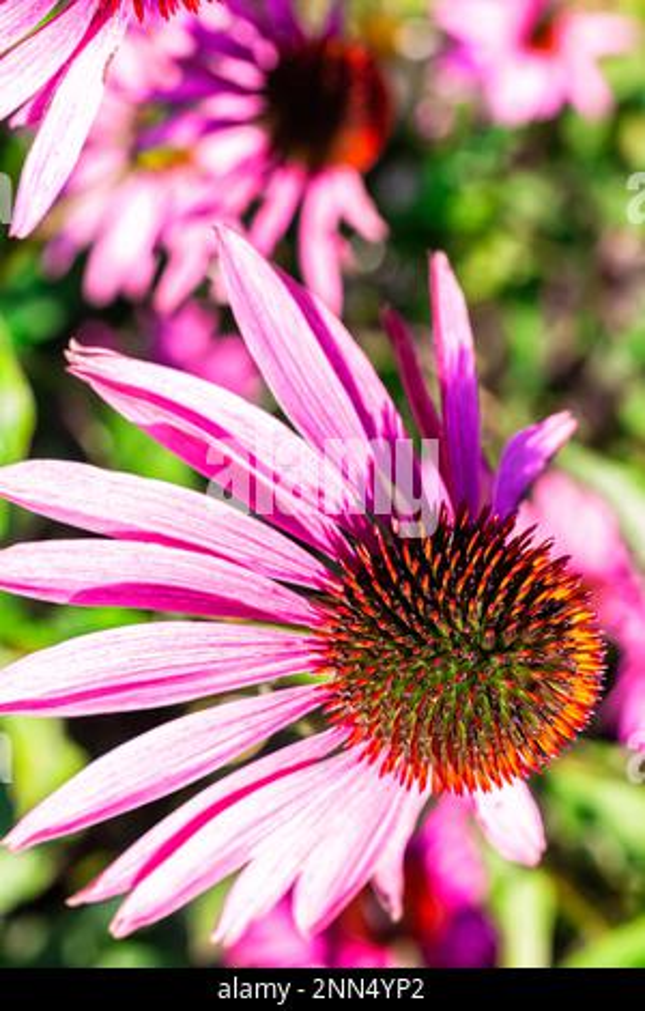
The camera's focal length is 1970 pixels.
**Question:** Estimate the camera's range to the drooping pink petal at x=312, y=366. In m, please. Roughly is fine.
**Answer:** 0.24 metres

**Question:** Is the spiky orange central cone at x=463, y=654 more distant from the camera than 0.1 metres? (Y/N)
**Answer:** Y

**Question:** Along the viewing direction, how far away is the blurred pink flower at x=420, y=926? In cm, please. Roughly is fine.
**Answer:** 35 centimetres

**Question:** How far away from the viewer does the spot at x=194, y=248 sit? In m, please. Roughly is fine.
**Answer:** 0.31 metres

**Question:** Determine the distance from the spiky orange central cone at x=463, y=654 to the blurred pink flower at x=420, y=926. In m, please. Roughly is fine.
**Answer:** 0.12 metres

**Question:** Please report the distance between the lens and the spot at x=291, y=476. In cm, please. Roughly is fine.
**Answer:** 24 centimetres

